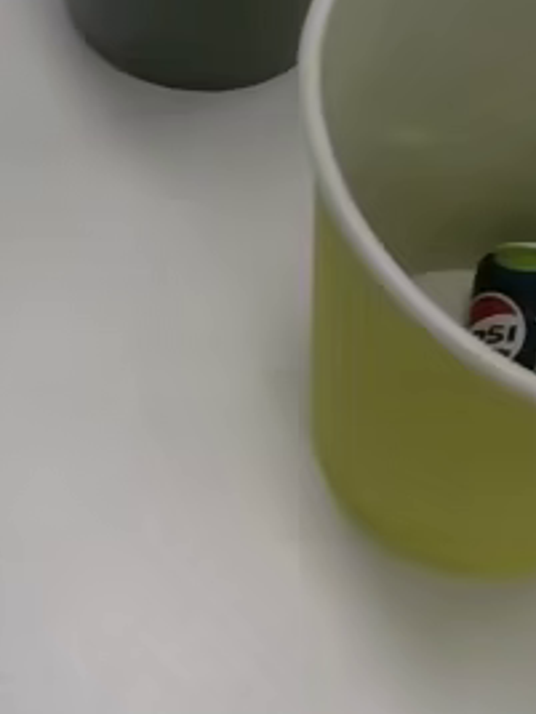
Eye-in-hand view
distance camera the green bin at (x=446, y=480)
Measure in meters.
0.346 m
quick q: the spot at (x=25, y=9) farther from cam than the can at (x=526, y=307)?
yes
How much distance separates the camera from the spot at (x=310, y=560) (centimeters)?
45.8 cm
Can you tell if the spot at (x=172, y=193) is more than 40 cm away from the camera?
yes
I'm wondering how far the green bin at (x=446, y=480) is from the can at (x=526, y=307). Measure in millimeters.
128 mm
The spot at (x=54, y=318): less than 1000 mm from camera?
yes
